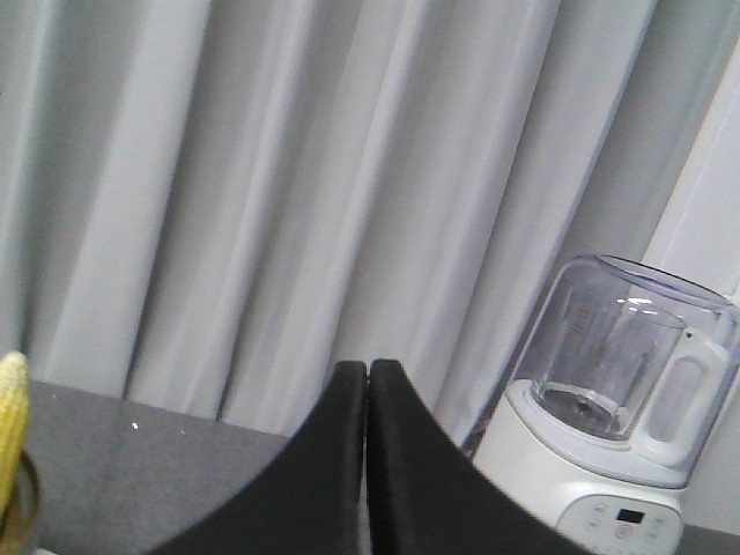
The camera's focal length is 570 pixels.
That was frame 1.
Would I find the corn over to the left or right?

left

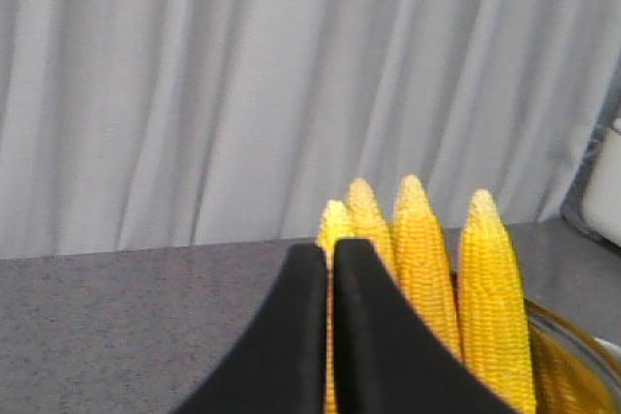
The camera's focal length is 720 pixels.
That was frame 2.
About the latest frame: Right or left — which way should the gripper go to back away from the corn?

left

